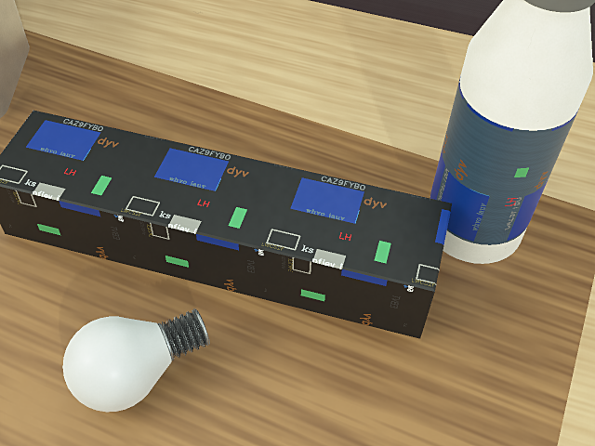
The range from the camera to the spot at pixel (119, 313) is 32.8 cm.
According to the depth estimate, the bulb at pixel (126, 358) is 27.7 cm from the camera.
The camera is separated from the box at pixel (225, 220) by 31.2 cm.
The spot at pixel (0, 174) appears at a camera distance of 32.6 cm.
